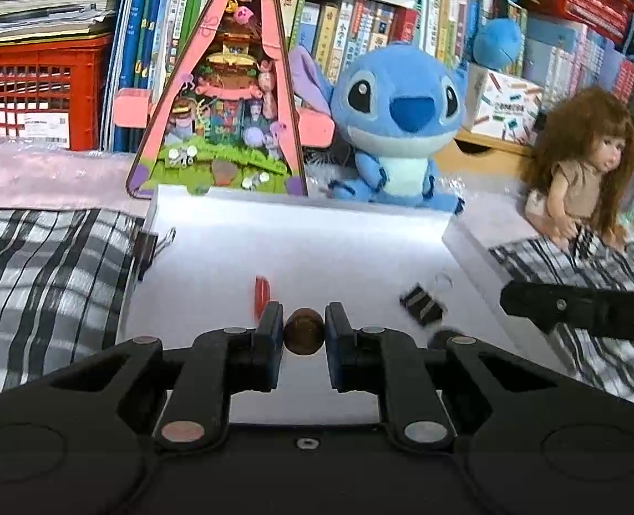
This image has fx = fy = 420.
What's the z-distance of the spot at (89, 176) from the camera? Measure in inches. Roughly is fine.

15 inches

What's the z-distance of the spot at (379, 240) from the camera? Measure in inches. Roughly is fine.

16 inches

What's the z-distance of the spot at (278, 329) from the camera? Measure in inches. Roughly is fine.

5 inches

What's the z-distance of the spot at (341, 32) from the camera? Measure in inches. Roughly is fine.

18 inches

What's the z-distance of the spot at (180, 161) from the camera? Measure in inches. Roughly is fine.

15 inches

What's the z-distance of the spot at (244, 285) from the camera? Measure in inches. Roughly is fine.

12 inches

